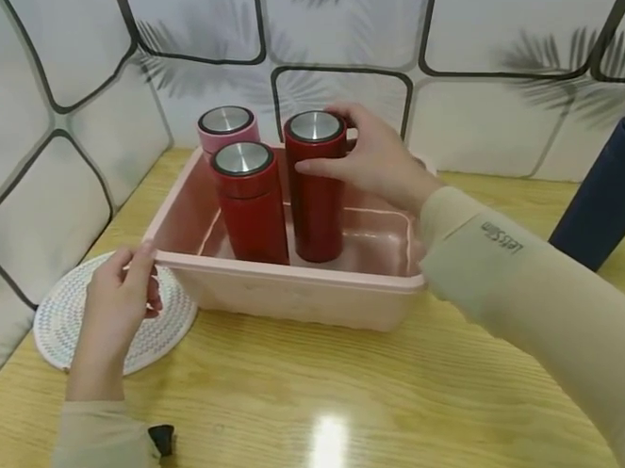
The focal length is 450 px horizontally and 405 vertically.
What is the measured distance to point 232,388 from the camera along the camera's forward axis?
1.591 ft

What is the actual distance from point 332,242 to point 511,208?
0.28 m

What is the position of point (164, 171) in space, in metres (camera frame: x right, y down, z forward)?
(-0.244, -0.115, 0.729)

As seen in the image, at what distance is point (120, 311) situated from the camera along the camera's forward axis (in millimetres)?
383

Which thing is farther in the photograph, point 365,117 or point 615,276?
point 615,276

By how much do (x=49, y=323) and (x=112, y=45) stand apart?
1.301 ft

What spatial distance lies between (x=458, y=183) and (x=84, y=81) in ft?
1.77

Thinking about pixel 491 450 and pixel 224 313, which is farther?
pixel 224 313

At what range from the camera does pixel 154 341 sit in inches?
20.11

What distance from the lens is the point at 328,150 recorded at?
446 millimetres

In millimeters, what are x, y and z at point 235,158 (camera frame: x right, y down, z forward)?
(-71, -78, 413)

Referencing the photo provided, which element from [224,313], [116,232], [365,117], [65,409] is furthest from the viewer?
[116,232]

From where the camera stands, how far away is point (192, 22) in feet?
1.87

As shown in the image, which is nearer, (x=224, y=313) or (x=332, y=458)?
(x=332, y=458)

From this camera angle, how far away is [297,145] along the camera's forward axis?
44.9 cm

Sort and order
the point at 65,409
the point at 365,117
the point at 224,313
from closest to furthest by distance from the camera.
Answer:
the point at 65,409 < the point at 365,117 < the point at 224,313

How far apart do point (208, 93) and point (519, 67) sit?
417 mm

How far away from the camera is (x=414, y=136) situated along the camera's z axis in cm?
65.9

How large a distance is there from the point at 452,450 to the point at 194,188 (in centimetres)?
40.5

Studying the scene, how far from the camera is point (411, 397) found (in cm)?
47.5

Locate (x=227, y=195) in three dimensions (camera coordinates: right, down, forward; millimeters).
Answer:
(-82, -41, 431)

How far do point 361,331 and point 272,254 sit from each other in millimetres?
139

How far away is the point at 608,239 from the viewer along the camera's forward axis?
52.4 centimetres
